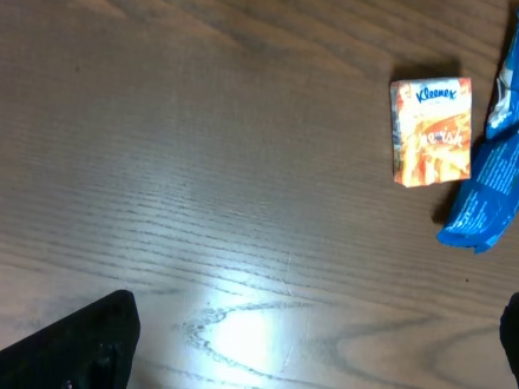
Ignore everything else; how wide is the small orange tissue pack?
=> about 5.5 centimetres
